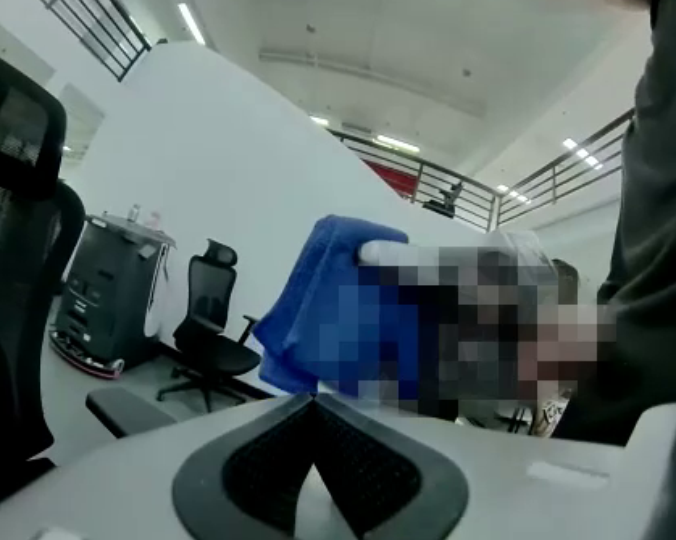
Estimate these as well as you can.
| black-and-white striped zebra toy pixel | Not visible. |
| armrest pixel | column 121, row 407 |
| far object the point at column 457, row 97 vs the point at column 131, row 197 | point at column 457, row 97 |
